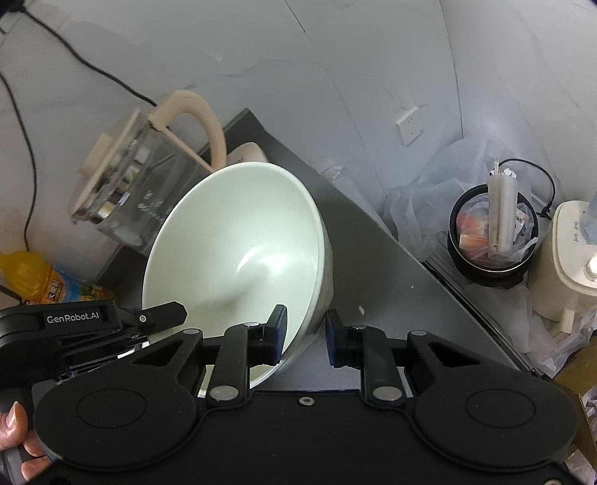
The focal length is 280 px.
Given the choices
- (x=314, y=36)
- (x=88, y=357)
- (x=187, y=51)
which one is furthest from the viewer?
(x=314, y=36)

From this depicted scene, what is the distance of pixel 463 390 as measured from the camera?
5.1 cm

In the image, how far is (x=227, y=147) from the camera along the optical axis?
42.2 centimetres

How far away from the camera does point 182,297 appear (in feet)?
0.62

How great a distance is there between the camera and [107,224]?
9.92 inches

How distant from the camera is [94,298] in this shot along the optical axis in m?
0.40

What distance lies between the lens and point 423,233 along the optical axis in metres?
0.71

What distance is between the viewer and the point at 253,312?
0.19 meters

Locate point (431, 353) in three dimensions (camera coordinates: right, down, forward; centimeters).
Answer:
(3.8, 3.2, 7.1)

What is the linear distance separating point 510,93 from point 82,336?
0.91 m

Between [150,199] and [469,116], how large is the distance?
92.9 centimetres

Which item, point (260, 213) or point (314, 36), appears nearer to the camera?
point (260, 213)

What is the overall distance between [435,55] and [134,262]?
871mm

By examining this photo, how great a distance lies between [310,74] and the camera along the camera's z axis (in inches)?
17.25

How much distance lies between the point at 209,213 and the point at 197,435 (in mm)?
165

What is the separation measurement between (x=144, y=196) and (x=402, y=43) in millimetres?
613

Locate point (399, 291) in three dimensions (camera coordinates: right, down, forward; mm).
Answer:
(85, 40, 234)

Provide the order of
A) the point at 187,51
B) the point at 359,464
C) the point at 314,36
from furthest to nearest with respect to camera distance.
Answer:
the point at 314,36 > the point at 187,51 > the point at 359,464

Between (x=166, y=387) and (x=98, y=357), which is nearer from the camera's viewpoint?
(x=166, y=387)

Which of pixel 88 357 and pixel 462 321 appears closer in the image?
pixel 88 357

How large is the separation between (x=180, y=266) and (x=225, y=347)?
13.1cm

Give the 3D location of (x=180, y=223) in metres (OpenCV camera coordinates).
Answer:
(-0.090, -0.016, 0.185)

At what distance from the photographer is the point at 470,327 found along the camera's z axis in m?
0.19
